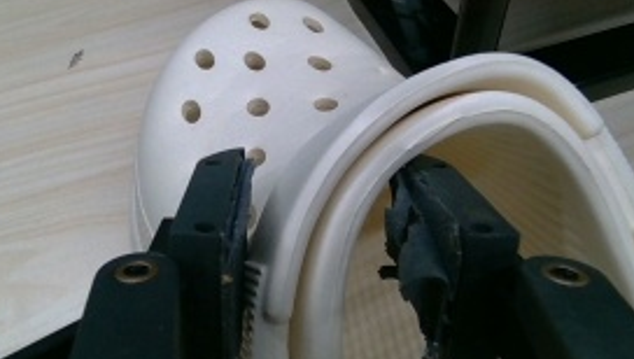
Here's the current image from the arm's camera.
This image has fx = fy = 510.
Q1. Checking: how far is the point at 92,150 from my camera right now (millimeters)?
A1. 231 mm

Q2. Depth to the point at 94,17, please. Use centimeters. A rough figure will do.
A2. 30 cm

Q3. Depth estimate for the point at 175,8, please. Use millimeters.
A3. 299 mm

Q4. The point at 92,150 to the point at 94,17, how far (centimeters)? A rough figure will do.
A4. 11 cm

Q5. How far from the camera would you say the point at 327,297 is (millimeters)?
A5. 87 mm

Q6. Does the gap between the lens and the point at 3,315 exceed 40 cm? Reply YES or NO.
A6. NO

